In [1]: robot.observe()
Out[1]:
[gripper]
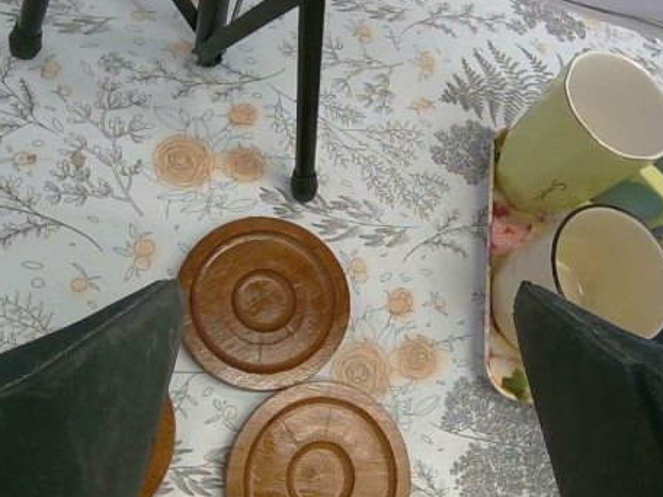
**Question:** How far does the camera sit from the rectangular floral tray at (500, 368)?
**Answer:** 39.2 cm

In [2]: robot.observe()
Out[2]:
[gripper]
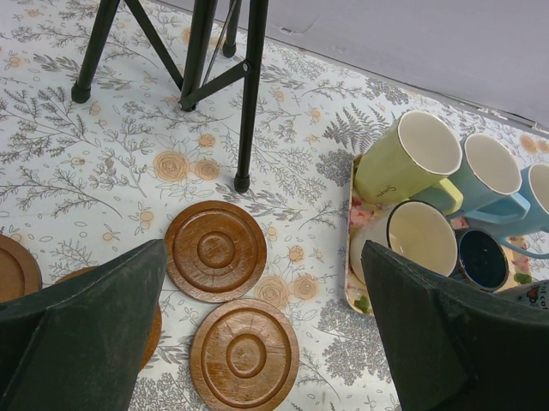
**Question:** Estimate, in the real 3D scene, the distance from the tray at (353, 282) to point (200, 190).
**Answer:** 21.0 cm

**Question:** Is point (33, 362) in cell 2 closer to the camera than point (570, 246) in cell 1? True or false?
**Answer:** true

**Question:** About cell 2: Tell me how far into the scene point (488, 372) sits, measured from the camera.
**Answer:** 6.6 cm

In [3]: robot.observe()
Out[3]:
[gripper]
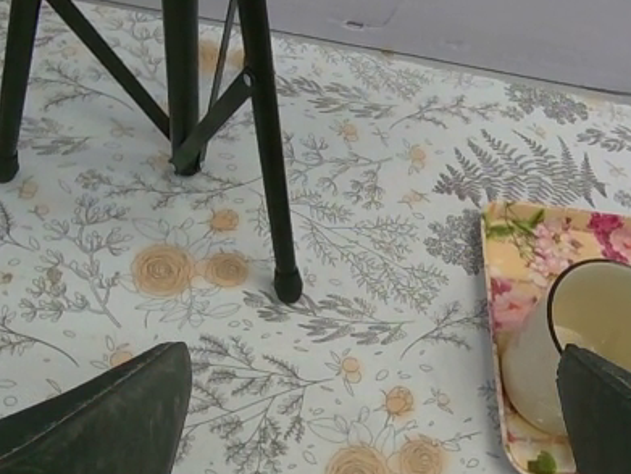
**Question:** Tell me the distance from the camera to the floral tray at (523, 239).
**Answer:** 47.5 cm

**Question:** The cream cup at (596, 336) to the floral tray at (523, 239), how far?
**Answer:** 9.6 cm

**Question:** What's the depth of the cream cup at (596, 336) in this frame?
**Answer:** 41.3 cm

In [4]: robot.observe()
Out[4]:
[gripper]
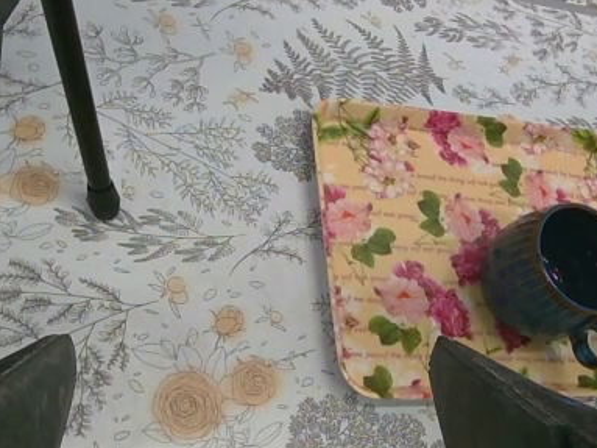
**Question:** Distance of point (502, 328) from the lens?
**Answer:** 42.1 cm

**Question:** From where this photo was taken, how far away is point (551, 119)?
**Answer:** 53.5 cm

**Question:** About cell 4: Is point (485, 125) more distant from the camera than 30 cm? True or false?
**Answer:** true

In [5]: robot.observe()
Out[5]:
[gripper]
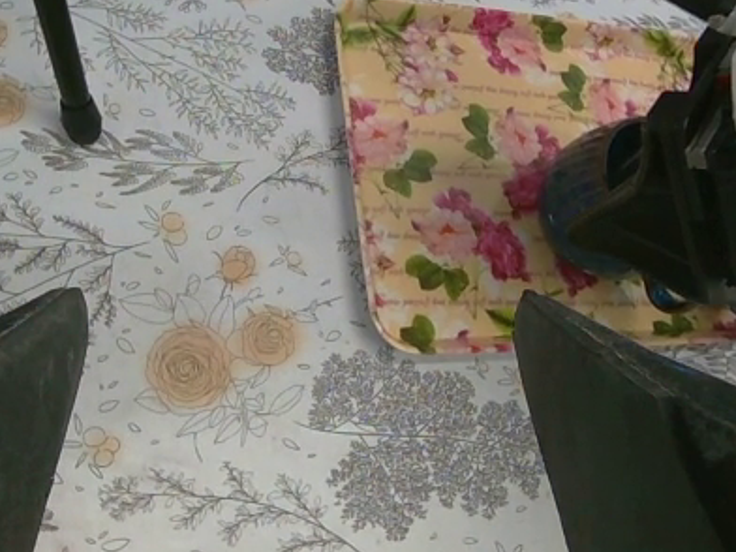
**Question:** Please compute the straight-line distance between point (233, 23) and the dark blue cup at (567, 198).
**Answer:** 20.8 cm

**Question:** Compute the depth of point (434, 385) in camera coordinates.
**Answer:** 38.6 cm

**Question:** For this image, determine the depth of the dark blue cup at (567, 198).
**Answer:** 40.0 cm

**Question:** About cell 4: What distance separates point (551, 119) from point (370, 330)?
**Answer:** 27.0 cm

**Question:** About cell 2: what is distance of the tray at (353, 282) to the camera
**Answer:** 39.8 cm

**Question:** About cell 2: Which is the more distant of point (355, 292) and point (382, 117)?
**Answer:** point (382, 117)

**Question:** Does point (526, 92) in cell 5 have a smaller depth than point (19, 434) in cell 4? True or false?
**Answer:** false

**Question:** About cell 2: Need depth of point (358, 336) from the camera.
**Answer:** 38.0 cm

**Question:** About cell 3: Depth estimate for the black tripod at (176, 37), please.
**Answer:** 36.5 cm

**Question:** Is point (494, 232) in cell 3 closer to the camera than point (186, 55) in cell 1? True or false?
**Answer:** false

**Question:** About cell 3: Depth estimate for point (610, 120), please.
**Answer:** 57.2 cm

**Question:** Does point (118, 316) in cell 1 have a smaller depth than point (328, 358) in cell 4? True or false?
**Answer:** true

